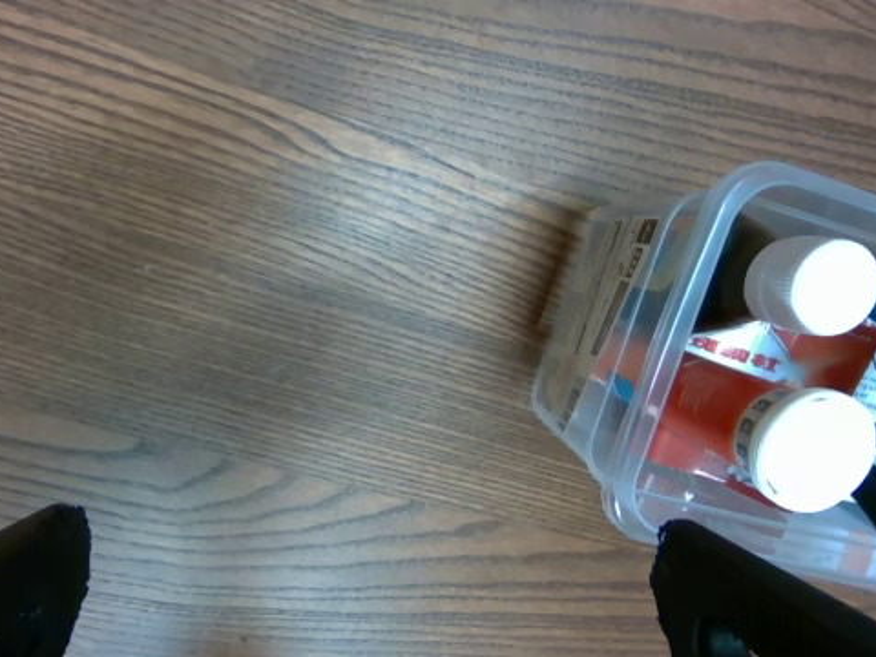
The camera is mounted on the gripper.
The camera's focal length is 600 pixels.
Prompt: Is the separation between the container seen at [636, 281] and the tool tip below 40 centimeters? Answer yes or no.
Response: yes

Prompt: Is the separation between the white cap seen at [814, 276] and the tool tip below 40 centimeters? Answer yes or no.
Response: yes

